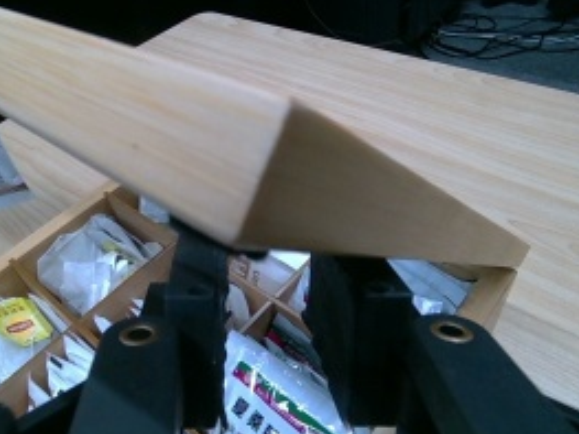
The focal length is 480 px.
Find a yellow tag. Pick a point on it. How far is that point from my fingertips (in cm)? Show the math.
Where the fingertips would meet: at (266, 248), depth ~ 11.2 cm
Yellow tag: at (14, 316), depth ~ 25.8 cm
Ahead = object depth - fingertip depth = 25.8 - 11.2 = 14.6 cm
Right of the fingertips ~ -12.4 cm
Down from the fingertips ~ 4.5 cm
Distance = sqrt(ahead**2 + right**2 + down**2) = sqrt(14.6**2 + (-12.4)**2 + 4.5**2) = 19.7 cm
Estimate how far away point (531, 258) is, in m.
0.307
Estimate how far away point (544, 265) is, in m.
0.302
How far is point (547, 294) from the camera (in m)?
0.288
